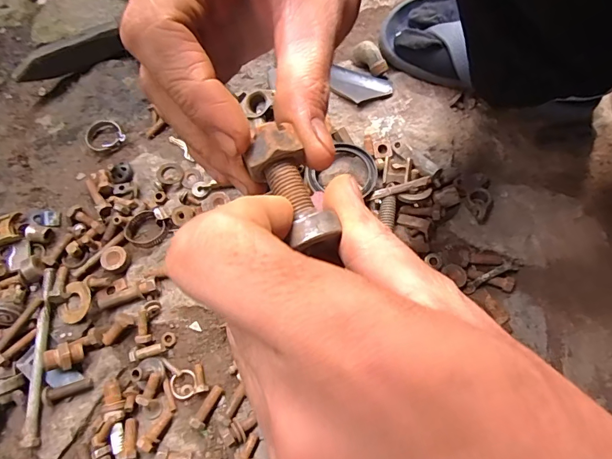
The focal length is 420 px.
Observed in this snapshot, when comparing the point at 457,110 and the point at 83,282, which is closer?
the point at 83,282

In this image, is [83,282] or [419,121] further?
[419,121]

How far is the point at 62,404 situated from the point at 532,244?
1.545 feet

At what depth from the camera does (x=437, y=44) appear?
45.7cm

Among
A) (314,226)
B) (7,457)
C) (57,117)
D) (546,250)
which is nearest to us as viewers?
(314,226)

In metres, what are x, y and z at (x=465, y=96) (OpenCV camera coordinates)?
(0.189, -0.158, 0.495)

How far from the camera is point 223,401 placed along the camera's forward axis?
379 mm

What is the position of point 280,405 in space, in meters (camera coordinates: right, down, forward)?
(-0.005, 0.035, 0.083)

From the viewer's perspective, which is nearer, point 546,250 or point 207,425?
point 207,425

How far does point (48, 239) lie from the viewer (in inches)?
17.01

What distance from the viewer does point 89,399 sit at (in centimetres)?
37.0

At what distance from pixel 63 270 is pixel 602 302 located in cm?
53.4

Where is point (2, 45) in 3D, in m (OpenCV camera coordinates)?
(-0.371, -0.225, 0.514)

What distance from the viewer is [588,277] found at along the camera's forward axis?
42.2cm

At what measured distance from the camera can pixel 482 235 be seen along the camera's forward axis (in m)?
0.431

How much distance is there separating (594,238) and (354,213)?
422 millimetres

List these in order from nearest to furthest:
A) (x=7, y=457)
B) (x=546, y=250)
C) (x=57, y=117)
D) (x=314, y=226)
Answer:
(x=314, y=226)
(x=7, y=457)
(x=546, y=250)
(x=57, y=117)

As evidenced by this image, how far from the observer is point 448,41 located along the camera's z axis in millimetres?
455

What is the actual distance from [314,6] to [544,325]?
0.382 m

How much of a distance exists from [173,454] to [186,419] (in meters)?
0.030

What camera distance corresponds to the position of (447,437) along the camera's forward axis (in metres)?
0.074

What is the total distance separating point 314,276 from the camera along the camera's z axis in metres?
0.082

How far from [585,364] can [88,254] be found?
1.618 feet
